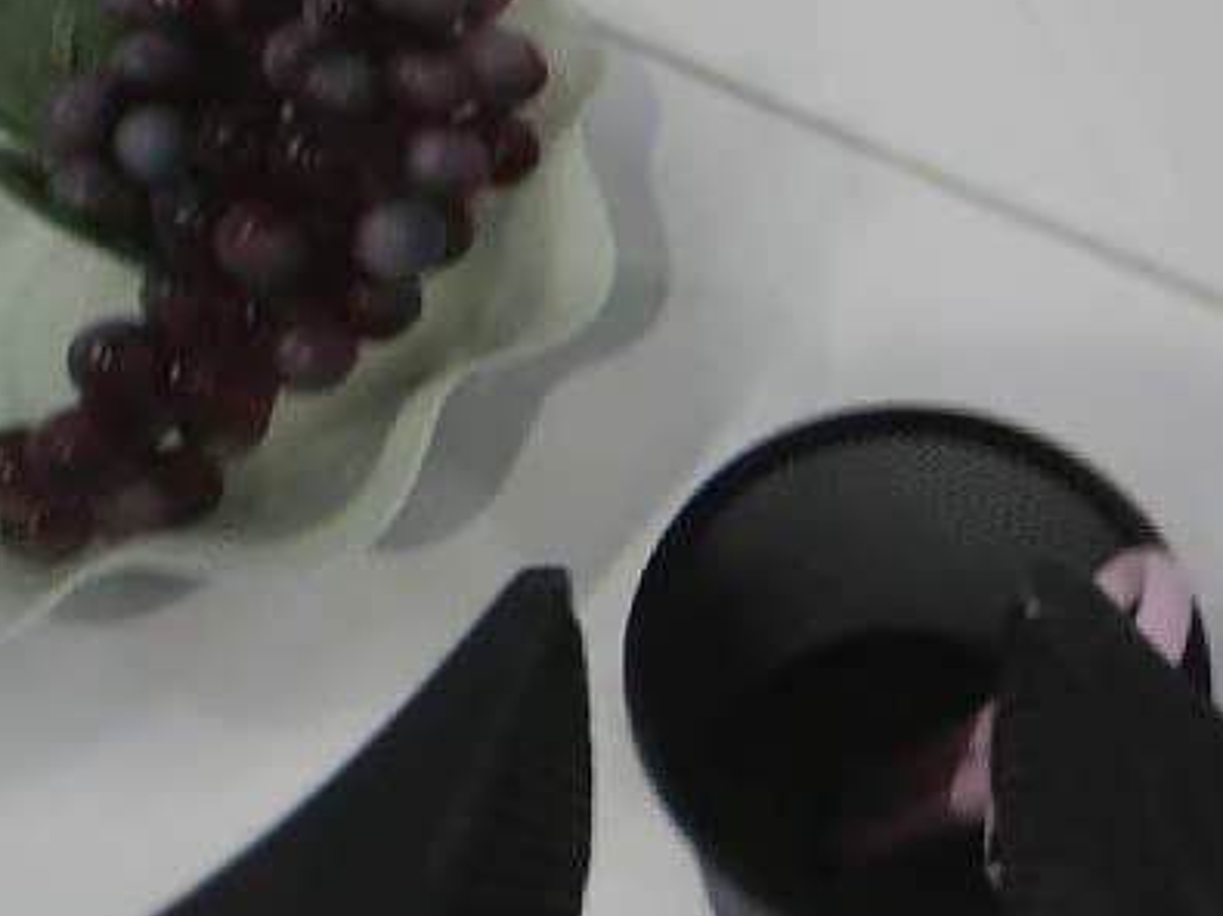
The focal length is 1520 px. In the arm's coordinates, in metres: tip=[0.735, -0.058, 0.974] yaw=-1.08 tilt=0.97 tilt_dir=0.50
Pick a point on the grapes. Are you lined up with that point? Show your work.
Grapes: at (267, 177)
Going straight down, the gripper lands at: (787, 847)
Offset right in the image ≈ -0.101 m
Offset up in the image ≈ 0.138 m
Image right, in the arm's axes = (cos(yaw), sin(yaw)) = (cos(-1.08), sin(-1.08)) = (0.471, -0.882)
Image up, in the arm's axes = (-sin(yaw), cos(yaw)) = (0.882, 0.471)
Move = offset right * image right + offset up * image up = -0.101 * (0.471, -0.882) + 0.138 * (0.882, 0.471) = (0.074, 0.154) m
Target = tip + move = (0.735, -0.058) + (0.074, 0.154) = (0.809, 0.096) m
Length of the move = sqrt(0.074^2 + 0.154^2) = 0.171 m
Lined up (within 0.02 m)? 0.171 >= 0.02, so no
